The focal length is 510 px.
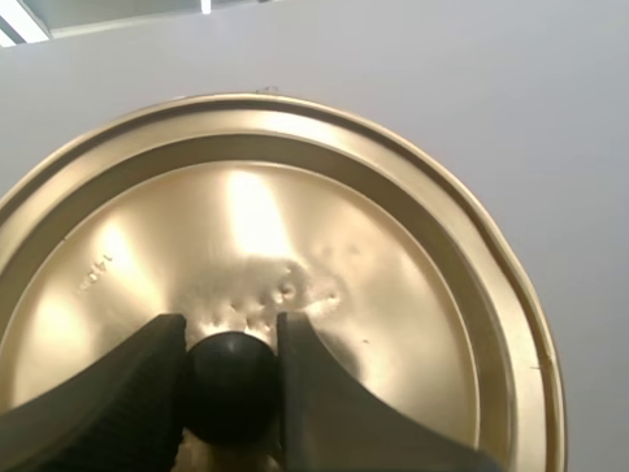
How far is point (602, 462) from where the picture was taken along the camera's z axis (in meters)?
0.38

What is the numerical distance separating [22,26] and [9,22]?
0.09 meters

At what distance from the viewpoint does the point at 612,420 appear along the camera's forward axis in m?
0.39

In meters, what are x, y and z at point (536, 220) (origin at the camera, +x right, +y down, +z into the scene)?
(0.162, -0.012, 0.379)

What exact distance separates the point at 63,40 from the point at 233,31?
0.391 feet

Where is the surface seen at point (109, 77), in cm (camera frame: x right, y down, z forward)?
(-14.1, -10.9, 33.4)

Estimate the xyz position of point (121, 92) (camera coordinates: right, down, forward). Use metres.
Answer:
(-0.132, -0.098, 0.333)

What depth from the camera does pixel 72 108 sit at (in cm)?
32.5

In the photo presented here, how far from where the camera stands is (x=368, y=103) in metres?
0.36

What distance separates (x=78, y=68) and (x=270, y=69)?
0.436 ft

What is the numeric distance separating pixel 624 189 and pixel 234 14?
1.057 feet

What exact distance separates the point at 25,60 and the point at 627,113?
44.5 cm

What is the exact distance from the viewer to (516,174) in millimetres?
376

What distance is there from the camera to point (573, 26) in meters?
0.40

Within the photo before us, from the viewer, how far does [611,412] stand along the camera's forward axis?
0.39m

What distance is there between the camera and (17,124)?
12.52 inches

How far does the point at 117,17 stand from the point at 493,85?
2891 millimetres

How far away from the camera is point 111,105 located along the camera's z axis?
0.33m
